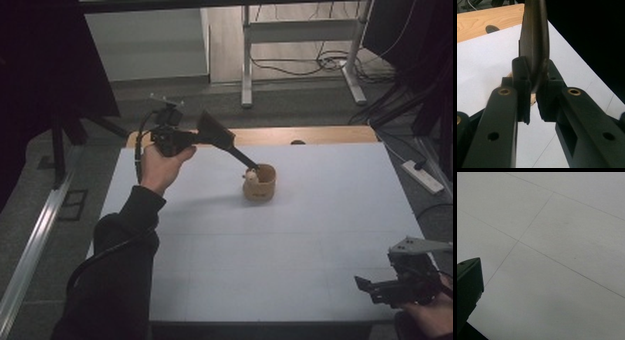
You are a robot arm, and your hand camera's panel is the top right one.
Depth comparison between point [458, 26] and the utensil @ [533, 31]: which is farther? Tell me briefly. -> Comparing the utensil @ [533, 31] and point [458, 26], the more distant object is point [458, 26].
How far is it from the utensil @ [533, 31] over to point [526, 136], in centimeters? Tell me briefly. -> The 3D distance between the utensil @ [533, 31] and point [526, 136] comes to 26.9 centimeters.
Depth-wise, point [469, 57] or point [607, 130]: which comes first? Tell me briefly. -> In the depth comparison of point [469, 57] and point [607, 130], the closer one is point [607, 130].
